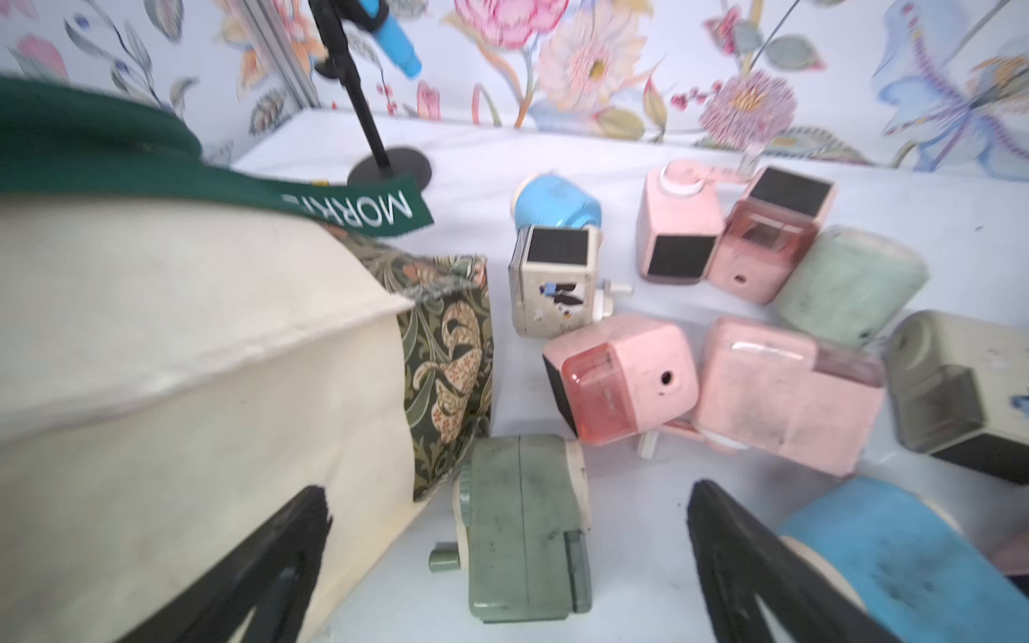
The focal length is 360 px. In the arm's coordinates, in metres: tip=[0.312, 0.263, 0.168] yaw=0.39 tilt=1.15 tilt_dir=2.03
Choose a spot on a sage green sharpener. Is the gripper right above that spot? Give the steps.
Sage green sharpener: pixel (520, 487)
Where the gripper would land: (534, 562)
Offset right in the image ≈ -0.006 m
Offset up in the image ≈ 0.031 m
Image right, in the arm's axes = (cos(yaw), sin(yaw)) = (cos(0.39), sin(0.39)) = (0.925, 0.380)
Image up, in the arm's axes = (-sin(yaw), cos(yaw)) = (-0.380, 0.925)
Move = offset right × image right + offset up × image up = -0.006 × (0.925, 0.380) + 0.031 × (-0.380, 0.925) = (-0.017, 0.026) m
Target = tip + move = (0.312, 0.263) + (-0.017, 0.026) = (0.295, 0.289) m
Distance to move = √((-0.017)² + 0.026²) = 0.031 m
Lined up (within 0.02 m)? 0.031 ≥ 0.02, so no
